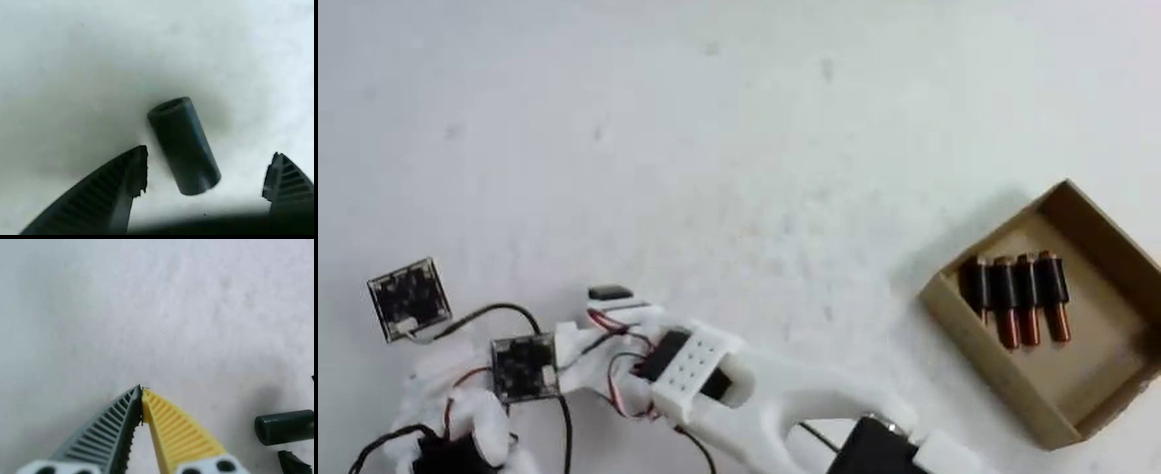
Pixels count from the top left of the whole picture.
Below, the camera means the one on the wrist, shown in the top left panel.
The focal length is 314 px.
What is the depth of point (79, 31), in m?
0.11
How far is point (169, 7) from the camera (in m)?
0.12
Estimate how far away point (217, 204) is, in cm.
14.0
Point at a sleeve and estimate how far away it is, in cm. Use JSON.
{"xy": [184, 146], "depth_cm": 11.6}
